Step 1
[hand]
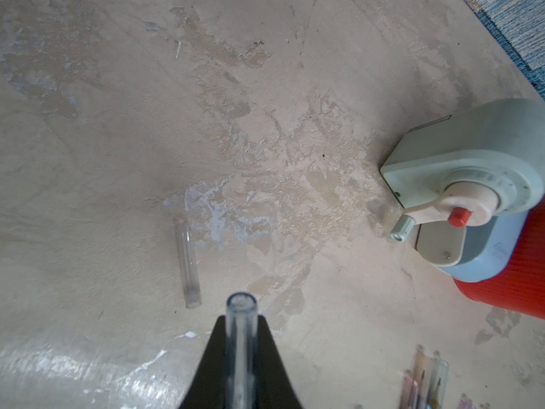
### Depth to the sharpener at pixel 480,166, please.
Approximately 0.158 metres

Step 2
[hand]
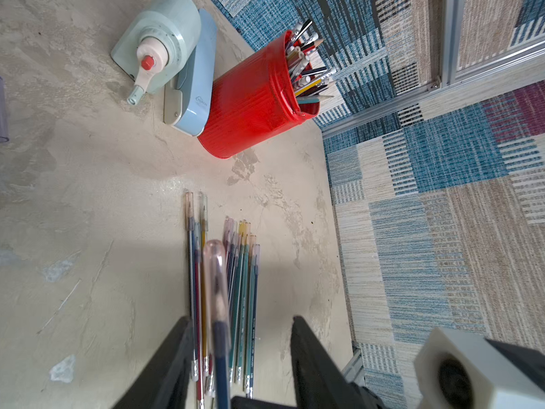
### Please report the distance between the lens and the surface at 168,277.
Approximately 0.240 metres

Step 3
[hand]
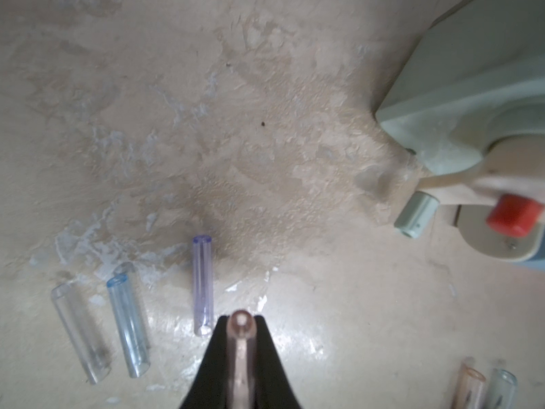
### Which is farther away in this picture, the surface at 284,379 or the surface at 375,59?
The surface at 375,59

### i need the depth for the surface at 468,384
Approximately 0.168 metres

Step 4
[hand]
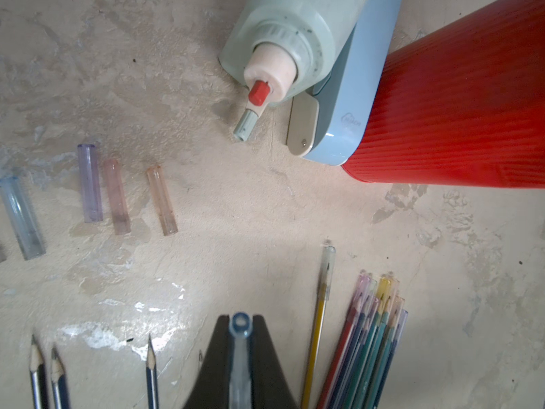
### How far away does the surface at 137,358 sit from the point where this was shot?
Approximately 0.154 metres

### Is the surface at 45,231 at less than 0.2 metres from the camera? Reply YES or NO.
YES

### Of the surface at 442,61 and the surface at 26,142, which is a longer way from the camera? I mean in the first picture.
The surface at 442,61

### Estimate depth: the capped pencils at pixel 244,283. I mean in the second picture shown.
Approximately 0.342 metres

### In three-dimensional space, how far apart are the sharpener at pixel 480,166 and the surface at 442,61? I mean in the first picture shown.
Approximately 0.184 metres

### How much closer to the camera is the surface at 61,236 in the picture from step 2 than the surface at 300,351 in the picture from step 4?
0.054 metres

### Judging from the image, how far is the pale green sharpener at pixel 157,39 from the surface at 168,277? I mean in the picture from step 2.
Approximately 0.222 metres

